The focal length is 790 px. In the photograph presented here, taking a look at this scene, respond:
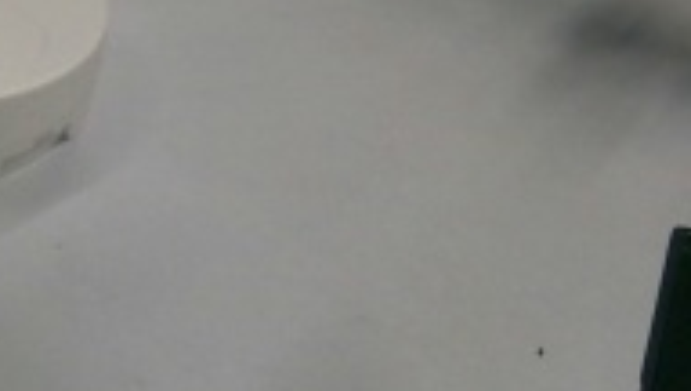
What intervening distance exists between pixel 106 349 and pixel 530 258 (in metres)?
0.135

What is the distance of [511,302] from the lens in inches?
9.13

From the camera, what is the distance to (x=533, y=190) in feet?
0.906

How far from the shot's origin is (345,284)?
0.691 feet

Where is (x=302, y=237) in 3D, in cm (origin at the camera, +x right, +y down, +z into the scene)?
(-1.2, 1.1, 21.6)

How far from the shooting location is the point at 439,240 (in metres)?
0.239

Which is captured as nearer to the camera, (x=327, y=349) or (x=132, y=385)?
(x=132, y=385)

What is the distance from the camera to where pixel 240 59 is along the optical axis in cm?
26.3

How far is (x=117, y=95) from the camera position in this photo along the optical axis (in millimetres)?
225

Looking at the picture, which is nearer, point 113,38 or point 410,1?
point 113,38

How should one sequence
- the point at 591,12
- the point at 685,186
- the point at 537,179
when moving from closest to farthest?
1. the point at 537,179
2. the point at 685,186
3. the point at 591,12

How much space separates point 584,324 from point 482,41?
14.1 centimetres

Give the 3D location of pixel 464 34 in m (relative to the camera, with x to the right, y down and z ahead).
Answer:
(0.047, -0.066, 0.337)

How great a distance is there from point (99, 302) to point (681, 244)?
0.125 metres

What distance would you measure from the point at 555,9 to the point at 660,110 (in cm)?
6.9

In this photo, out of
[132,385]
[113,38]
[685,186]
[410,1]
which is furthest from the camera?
[410,1]

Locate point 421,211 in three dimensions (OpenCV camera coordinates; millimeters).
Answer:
(21, 5, 245)

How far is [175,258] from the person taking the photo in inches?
7.57

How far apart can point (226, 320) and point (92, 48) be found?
7.5 cm

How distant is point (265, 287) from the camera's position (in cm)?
19.8

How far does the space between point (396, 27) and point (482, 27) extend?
4.6 centimetres

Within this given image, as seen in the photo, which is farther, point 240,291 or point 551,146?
point 551,146

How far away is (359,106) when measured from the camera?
27.0 cm
